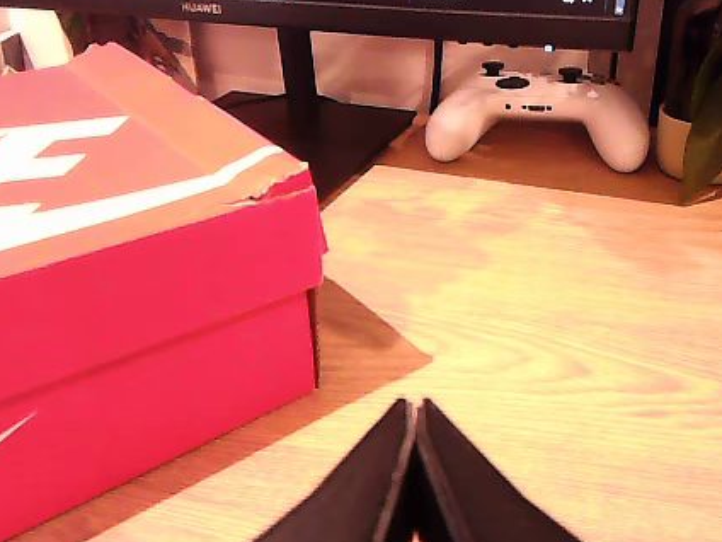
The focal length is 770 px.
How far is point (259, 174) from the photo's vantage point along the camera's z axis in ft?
0.956

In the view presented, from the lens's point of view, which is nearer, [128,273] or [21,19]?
[128,273]

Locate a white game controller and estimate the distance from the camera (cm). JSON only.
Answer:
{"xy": [571, 101], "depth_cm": 54.8}

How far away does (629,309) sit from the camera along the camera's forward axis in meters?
0.393

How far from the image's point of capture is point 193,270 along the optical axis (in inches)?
11.09

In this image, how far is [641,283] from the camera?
0.412 metres

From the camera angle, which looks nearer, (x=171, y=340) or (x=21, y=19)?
(x=171, y=340)

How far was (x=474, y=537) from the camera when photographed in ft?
0.281

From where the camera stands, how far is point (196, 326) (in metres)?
0.294

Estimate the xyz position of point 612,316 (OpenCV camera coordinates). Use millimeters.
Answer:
(128, 23, 389)

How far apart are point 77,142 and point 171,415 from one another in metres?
0.122

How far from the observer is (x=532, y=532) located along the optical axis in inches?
3.39

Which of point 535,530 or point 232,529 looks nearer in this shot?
point 535,530

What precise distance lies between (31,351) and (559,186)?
1.200 feet

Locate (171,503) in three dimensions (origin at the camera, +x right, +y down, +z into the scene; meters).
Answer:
(-0.073, 0.090, 0.307)

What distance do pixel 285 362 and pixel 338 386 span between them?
0.035 meters

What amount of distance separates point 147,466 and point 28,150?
0.139 meters

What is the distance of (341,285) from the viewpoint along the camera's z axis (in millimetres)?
431
